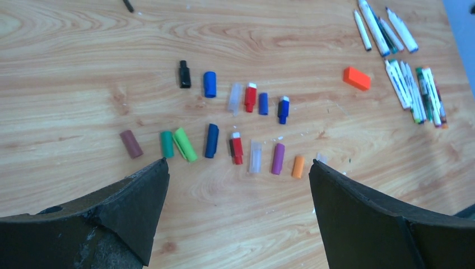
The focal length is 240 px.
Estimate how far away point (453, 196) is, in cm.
48.3
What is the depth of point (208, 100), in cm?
31.3
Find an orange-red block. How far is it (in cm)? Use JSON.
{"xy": [357, 78], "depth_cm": 41.5}
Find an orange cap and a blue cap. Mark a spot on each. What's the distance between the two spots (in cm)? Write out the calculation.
Orange cap: pixel (299, 163), depth: about 34.1 cm
Blue cap: pixel (210, 75), depth: about 30.6 cm
Gap in the image plane: about 16.7 cm
Depth gap = 34.1 - 30.6 = 3.5 cm
Total distance = sqrt(gap in the image plane^2 + depth gap^2) = sqrt(16.7^2 + 3.5^2) = 17.1 cm
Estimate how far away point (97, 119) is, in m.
0.258
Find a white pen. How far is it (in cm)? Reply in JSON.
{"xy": [360, 24], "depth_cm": 45.7}
